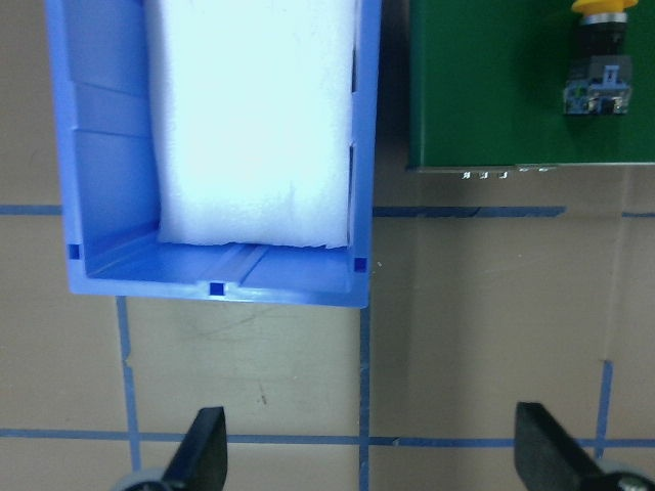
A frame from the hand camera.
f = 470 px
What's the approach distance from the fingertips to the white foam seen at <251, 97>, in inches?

9.9 in

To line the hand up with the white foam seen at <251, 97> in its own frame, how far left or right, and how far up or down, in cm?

Left: 8.0 cm, then up: 15.4 cm

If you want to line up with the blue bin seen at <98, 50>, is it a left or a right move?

Left

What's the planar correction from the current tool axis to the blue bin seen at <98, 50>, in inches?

Left: 6.8 in, then up: 6.8 in

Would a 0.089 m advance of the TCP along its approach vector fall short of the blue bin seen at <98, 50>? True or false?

True

